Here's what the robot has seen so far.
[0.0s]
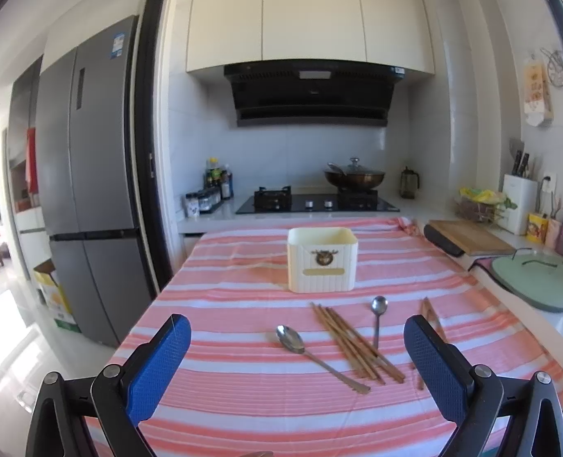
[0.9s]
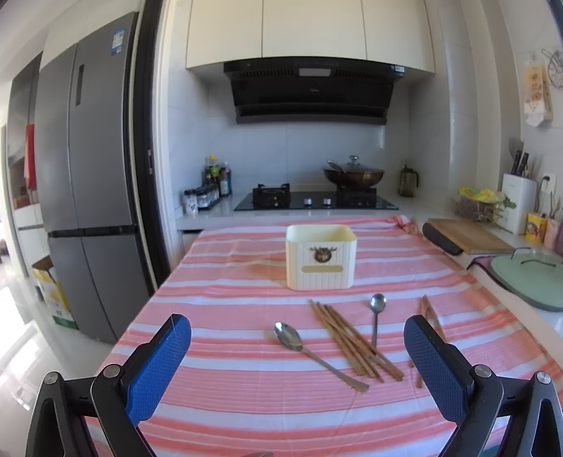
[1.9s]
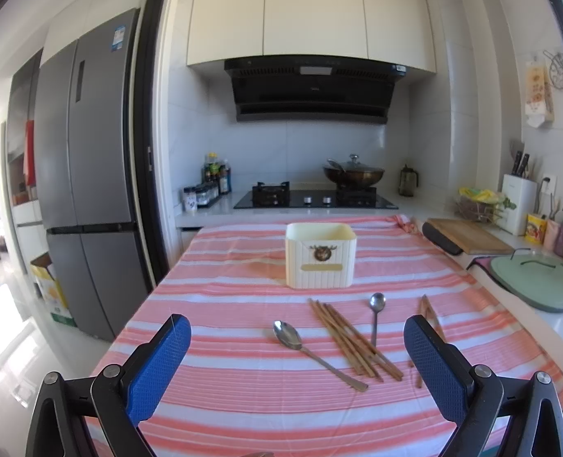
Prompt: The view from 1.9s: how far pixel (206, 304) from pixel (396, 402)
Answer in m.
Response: Around 0.423m.

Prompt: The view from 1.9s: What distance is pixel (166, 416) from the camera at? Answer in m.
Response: That's 0.248m.

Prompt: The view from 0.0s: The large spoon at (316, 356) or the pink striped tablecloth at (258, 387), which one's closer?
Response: It looks like the pink striped tablecloth is nearer.

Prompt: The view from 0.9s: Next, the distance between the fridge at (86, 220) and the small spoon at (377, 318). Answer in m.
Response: roughly 1.309m

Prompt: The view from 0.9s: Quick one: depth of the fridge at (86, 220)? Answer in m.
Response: 0.991m.

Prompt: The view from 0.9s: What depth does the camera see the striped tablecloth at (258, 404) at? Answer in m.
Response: About 0.289m.

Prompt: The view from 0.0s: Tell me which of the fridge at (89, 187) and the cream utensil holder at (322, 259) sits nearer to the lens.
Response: The nearer one is the cream utensil holder.

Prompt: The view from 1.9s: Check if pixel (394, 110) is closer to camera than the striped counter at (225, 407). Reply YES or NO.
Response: NO

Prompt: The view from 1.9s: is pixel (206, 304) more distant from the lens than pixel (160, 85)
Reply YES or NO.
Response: NO

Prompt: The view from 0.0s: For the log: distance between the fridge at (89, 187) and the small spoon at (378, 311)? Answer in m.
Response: I get 1.266m.

